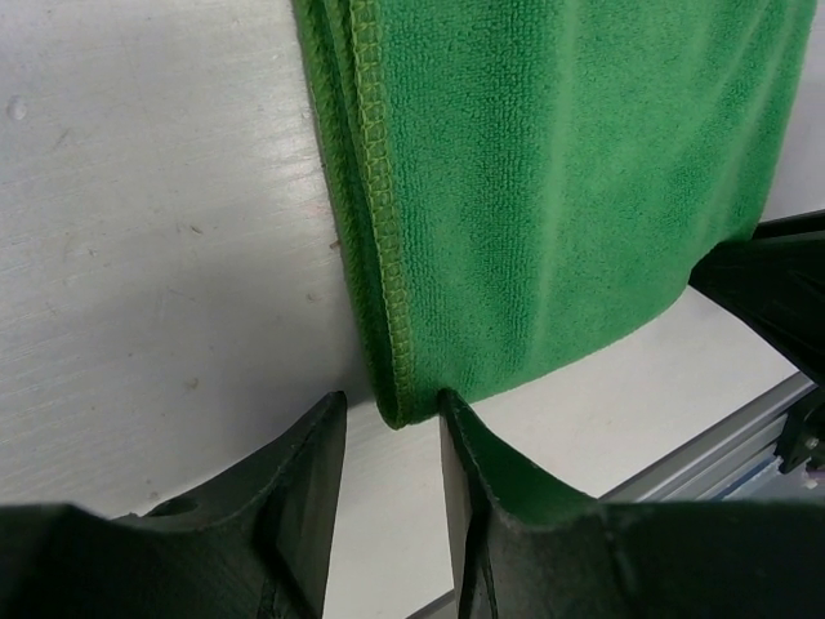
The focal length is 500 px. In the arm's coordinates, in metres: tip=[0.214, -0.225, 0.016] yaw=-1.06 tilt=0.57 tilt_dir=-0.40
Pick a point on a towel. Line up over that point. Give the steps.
Towel: pixel (554, 168)
Going straight down, the gripper lands at: (393, 396)
Error right in the picture ~ 0.045 m
Error up in the picture ~ 0.063 m
Picture right, in the arm's axes = (cos(yaw), sin(yaw)) = (cos(-1.06), sin(-1.06)) = (0.489, -0.872)
Picture up, in the arm's axes = (-sin(yaw), cos(yaw)) = (0.872, 0.489)
Move = error right * picture right + error up * picture up = 0.045 * (0.489, -0.872) + 0.063 * (0.872, 0.489) = (0.077, -0.008) m
Goal = tip + move = (0.214, -0.225) + (0.077, -0.008) = (0.291, -0.233) m
Length of the move = sqrt(0.077**2 + (-0.008)**2) = 0.077 m
Lined up before moving (within 0.02 m)? 0.077 >= 0.02, so no
